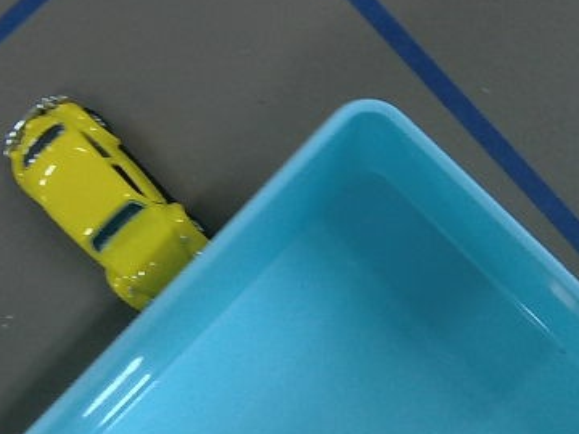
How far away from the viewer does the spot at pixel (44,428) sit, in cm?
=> It's roughly 27.6 cm from the lens.
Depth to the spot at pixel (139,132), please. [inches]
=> Its depth is about 14.1 in.
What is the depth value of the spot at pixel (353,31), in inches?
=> 13.8 in or so.
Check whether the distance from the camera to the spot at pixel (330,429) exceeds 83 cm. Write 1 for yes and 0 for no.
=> 0
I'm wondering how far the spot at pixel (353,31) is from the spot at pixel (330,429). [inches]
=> Roughly 7.3 in.
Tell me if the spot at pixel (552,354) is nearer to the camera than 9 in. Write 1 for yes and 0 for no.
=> 0
